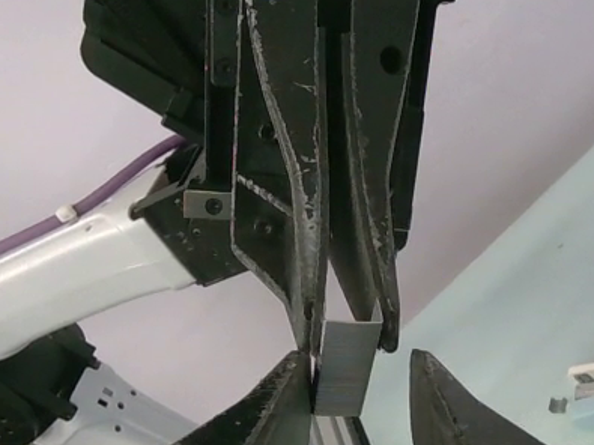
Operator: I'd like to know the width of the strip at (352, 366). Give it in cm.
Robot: approximately 1.2 cm
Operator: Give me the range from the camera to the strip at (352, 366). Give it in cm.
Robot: approximately 14.0 cm
